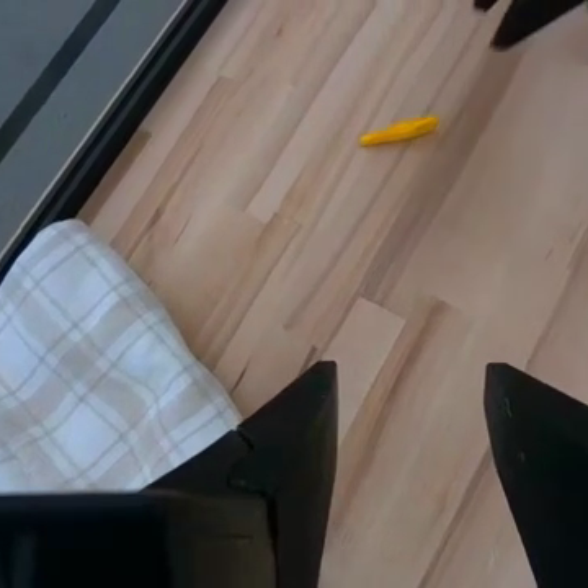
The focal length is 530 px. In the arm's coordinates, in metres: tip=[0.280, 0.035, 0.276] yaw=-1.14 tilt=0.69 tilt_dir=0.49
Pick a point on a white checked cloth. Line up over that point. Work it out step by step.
White checked cloth: at (97, 405)
Spot straight below the gripper: (403, 459)
Offset right in the picture ≈ -0.214 m
Offset up in the picture ≈ 0.035 m
Picture right, in the arm's axes = (cos(yaw), sin(yaw)) = (cos(-1.14), sin(-1.14)) = (0.418, -0.909)
Picture up, in the arm's axes = (-sin(yaw), cos(yaw)) = (0.909, 0.418)
Move = offset right × picture right + offset up × picture up = -0.214 × (0.418, -0.909) + 0.035 × (0.909, 0.418) = (-0.058, 0.209) m
Target = tip + move = (0.280, 0.035) + (-0.058, 0.209) = (0.222, 0.244) m
Distance to move = √((-0.058)² + 0.209²) = 0.217 m
Lined up before the move (within 0.02 m)? 0.217 ≥ 0.02, so no
